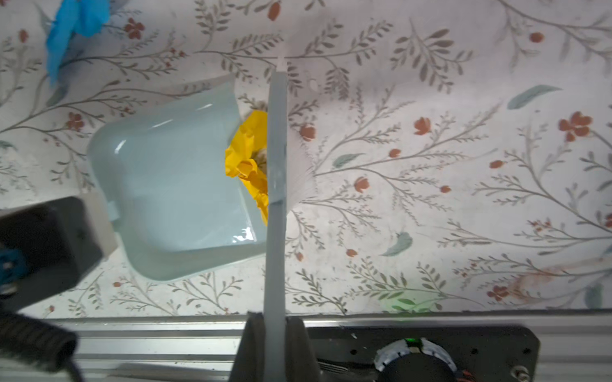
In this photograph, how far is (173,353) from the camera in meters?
0.282

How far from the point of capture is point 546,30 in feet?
0.608

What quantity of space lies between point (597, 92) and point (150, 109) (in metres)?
0.308

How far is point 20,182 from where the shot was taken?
22.1 centimetres

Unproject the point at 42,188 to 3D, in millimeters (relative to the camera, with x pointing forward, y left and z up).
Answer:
(222, 237, 2)

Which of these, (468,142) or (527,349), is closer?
(468,142)

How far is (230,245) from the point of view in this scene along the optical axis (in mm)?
238

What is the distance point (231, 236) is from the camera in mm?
235

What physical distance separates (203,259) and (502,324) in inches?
10.23

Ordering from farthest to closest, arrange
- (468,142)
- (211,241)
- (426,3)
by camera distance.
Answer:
(211,241), (468,142), (426,3)

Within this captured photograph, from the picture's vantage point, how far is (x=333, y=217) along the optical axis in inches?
9.01

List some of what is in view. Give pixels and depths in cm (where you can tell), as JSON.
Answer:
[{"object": "blue scrap", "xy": [76, 21], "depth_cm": 16.8}, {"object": "pale blue plastic dustpan", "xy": [174, 184], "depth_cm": 22.0}, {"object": "crumpled yellow paper scrap", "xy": [251, 163], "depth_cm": 19.9}, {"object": "slim grey-blue hand brush", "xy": [277, 130]}]

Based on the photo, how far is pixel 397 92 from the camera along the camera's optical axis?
0.646 ft

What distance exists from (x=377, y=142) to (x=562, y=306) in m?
0.202

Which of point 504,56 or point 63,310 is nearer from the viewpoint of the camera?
point 504,56

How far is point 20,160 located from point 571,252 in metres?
0.456

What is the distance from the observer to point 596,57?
0.626ft

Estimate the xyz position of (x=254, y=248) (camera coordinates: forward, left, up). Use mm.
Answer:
(235, 45, -46)
